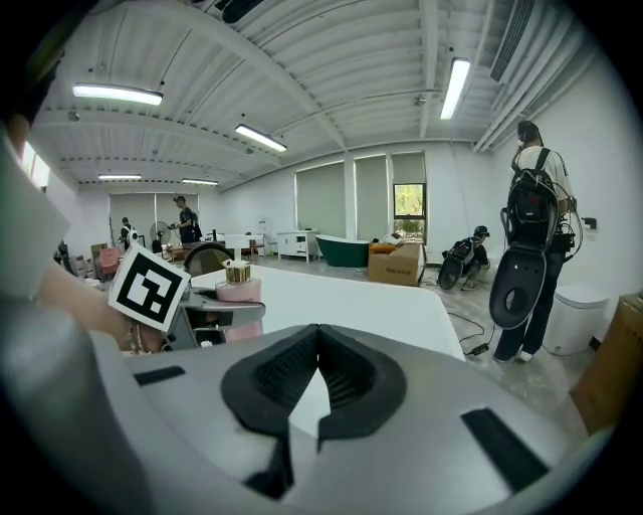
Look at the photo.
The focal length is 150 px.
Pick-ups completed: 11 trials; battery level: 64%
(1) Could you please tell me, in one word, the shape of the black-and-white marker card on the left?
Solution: Square
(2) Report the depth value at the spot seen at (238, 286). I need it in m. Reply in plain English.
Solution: Its depth is about 0.2m.
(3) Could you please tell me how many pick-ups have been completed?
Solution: So far, 11 trials of pick-ups have been completed.
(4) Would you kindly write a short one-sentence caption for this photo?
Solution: A gripper's view of a bright white workshop where several people are busy around the room.
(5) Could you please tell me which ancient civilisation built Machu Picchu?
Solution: Machu Picchu was built by the Inca civilisation in the fifteenth century.
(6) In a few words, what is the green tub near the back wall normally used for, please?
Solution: Taking a bath
